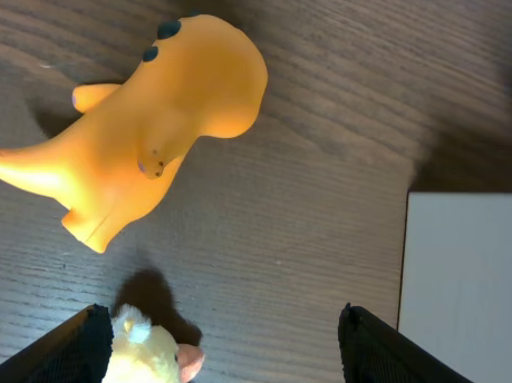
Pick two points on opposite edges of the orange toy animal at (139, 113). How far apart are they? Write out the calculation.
Actual size ≈ 12.5 cm
Opposite edges: (44, 195), (239, 30)
Size in the image = √((239 - 44)² + (195 - 30)²) = 255 px
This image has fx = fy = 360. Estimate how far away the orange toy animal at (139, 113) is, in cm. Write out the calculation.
Depth = focal length · actual size / size in the image = 360 · 12.5 / 255 = 17.6 cm
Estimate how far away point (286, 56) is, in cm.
25.0
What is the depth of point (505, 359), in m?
0.19
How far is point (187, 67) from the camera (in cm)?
17.3
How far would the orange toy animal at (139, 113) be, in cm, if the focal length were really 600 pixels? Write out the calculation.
Depth = focal length · actual size / size in the image = 600 · 12.5 / 255 = 29.4 cm
